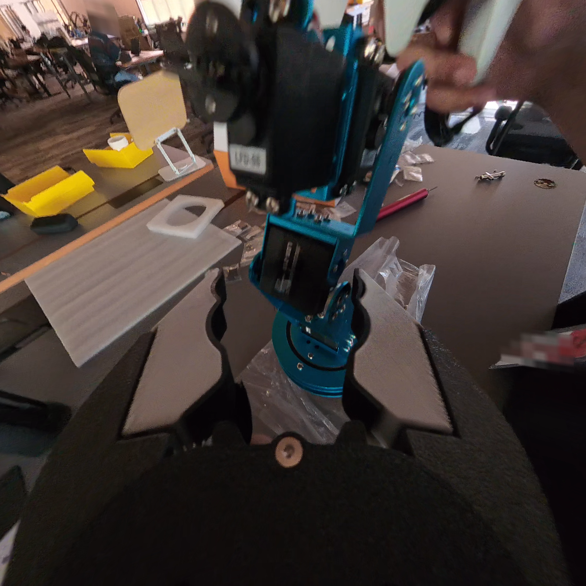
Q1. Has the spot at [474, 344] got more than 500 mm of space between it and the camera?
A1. No.

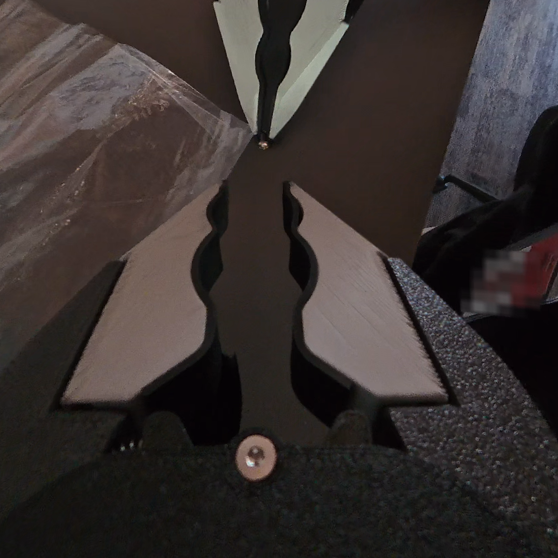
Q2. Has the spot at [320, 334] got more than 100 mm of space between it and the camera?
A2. No.

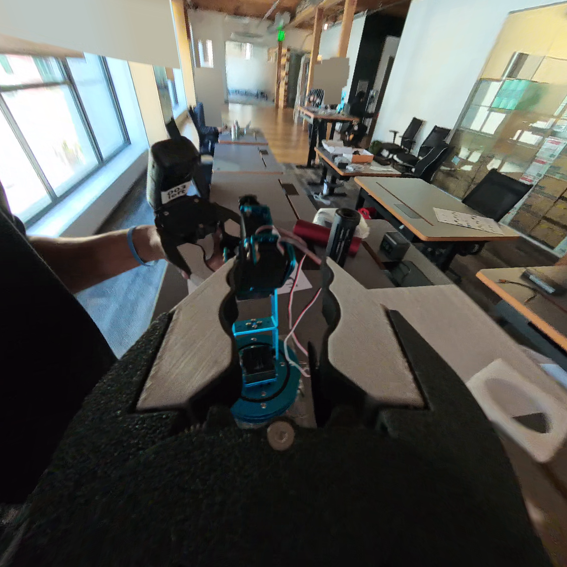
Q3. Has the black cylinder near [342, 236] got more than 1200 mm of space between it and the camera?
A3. No.

